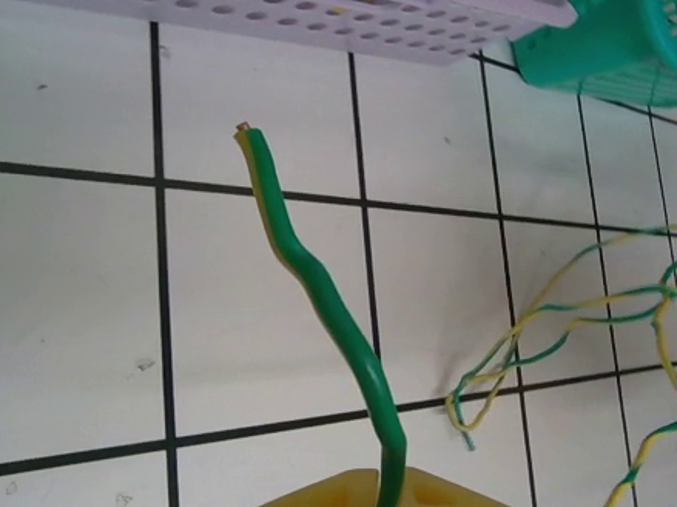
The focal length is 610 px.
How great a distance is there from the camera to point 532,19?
0.879ft

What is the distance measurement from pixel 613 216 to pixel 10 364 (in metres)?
0.381

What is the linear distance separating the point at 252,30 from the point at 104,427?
173 millimetres

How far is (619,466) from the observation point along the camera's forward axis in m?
0.377

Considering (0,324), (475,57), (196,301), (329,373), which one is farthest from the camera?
(475,57)

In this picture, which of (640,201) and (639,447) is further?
(640,201)

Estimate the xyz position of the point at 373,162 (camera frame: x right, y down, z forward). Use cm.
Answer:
(1.8, -4.6, 30.8)

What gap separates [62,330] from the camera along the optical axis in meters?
0.214

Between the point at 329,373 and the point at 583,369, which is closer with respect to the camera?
the point at 329,373

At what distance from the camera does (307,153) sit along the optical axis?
0.940ft

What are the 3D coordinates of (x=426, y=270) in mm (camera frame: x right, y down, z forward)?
(46, 9, 314)

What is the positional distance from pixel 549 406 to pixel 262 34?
10.05 inches

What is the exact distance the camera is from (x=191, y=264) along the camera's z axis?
0.245m

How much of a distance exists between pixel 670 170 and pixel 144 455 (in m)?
0.456

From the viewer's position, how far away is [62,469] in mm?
206

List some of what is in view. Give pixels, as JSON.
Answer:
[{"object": "single green cable", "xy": [329, 312]}]

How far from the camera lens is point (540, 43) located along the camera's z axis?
364 mm

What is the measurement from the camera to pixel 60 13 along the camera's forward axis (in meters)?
0.235
